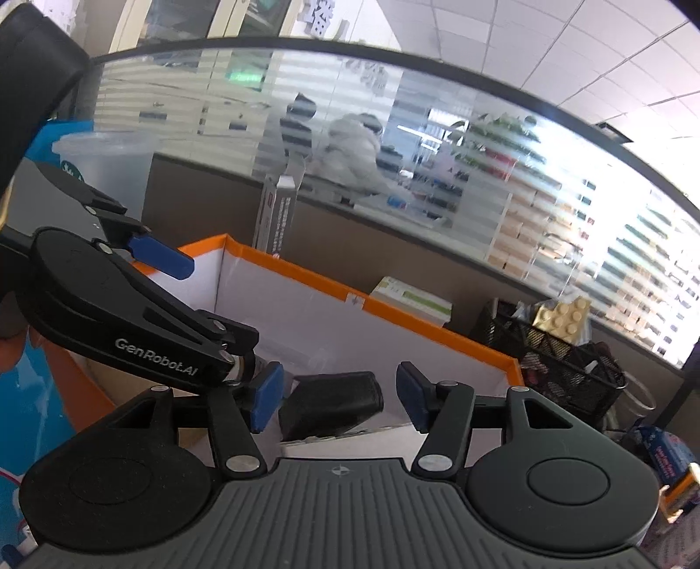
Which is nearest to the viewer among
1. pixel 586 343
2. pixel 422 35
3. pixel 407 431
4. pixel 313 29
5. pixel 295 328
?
pixel 407 431

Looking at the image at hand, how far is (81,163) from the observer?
0.873 ft

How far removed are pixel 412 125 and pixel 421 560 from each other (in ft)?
1.299

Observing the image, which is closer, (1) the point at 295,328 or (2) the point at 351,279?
(1) the point at 295,328

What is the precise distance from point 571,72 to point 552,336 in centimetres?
362.4

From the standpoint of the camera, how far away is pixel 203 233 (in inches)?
19.30

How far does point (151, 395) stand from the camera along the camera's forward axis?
8.2 centimetres

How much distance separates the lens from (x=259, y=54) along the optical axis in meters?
0.371

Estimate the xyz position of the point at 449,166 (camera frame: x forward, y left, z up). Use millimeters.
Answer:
(346, -129, 145)

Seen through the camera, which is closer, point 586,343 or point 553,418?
point 553,418

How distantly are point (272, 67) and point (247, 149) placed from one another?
0.418 feet

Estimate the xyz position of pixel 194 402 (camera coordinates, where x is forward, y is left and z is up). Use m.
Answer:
(0.087, 0.043, -0.034)

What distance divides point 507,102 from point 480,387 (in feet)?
1.018

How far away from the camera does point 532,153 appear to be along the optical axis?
30.3cm

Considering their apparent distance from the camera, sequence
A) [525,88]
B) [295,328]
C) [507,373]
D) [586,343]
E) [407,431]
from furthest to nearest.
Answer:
[525,88] > [586,343] > [295,328] > [507,373] > [407,431]

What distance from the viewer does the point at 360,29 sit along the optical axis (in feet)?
7.739

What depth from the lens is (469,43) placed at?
2.664 m

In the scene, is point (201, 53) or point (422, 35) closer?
point (201, 53)

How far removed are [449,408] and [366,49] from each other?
16.28 inches

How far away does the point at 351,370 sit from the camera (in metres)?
0.282

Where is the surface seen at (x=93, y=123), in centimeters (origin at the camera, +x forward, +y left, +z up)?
(37.6, 41.0, 28.1)

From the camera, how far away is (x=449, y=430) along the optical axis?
6.8 centimetres

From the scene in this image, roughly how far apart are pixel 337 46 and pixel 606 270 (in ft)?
1.459
